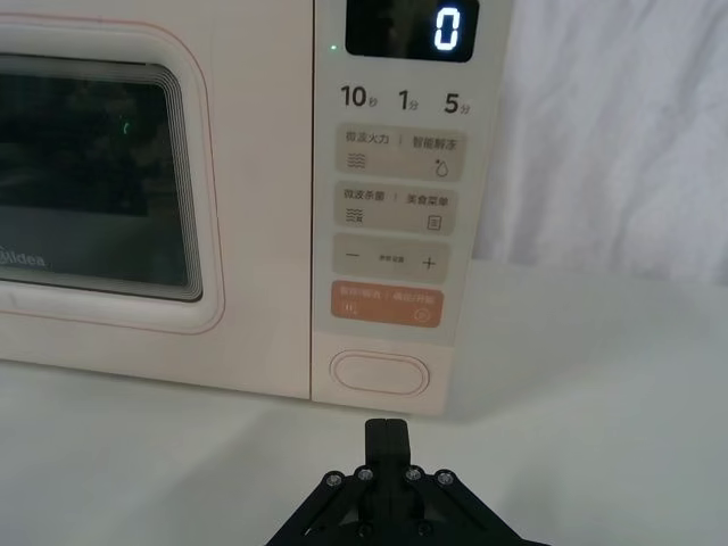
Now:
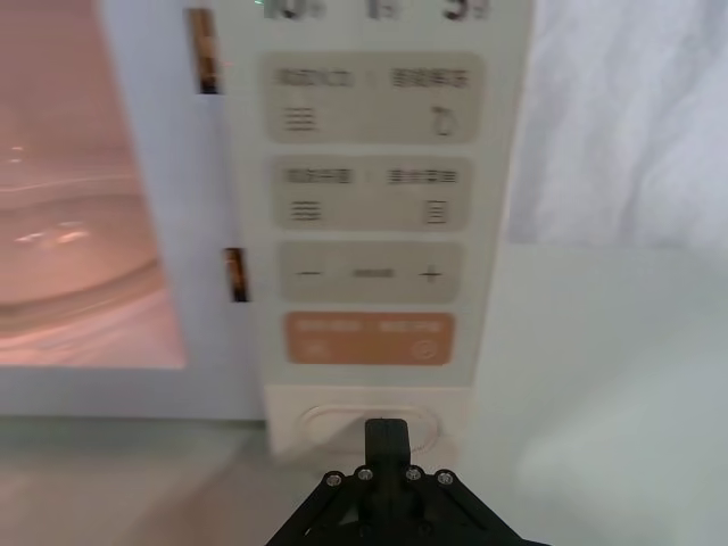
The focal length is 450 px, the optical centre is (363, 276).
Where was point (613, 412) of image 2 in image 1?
[573, 387]
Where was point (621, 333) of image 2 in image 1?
[591, 336]
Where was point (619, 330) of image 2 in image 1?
[589, 333]
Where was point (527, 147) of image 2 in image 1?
[531, 186]
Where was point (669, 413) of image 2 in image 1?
[615, 391]
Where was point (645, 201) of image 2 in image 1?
[631, 238]
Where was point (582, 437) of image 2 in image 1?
[546, 400]
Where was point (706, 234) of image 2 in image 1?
[684, 270]
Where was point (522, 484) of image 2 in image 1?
[498, 423]
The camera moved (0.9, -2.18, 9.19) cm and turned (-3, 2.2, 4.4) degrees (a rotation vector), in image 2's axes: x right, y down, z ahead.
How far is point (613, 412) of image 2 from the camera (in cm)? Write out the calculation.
Match in image 1: (573, 387)
Lens distortion: small
With the camera's turn undone = (573, 387) rotated by (3, -2.2, -4.4) degrees = (557, 345)
Parallax in y = 345 - 412 = -67 px
Pixels from centre = 345 - 276 = 69 px
Depth = (focal length * move down - pixels from centre * move ahead) / parallax = (450 * (-2.18) - 69 * 9.19) / (-67) = (-981 - 634.11) / (-67) = -1615.11 / (-67) = 24.1 cm
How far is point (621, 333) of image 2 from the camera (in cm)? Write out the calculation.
Match in image 1: (591, 336)
Lens distortion: small
With the camera's turn undone = (591, 336) rotated by (3, -2.2, -4.4) degrees = (572, 295)
Parallax in x = 572 - 621 = -49 px
Pixels from centre = 572 - 363 = 209 px
Depth = (focal length * move right - pixels from centre * move ahead) / parallax = (450 * 0.9 - 209 * 9.19) / (-49) = (405 - 1920.71) / (-49) = -1515.71 / (-49) = 30.9 cm
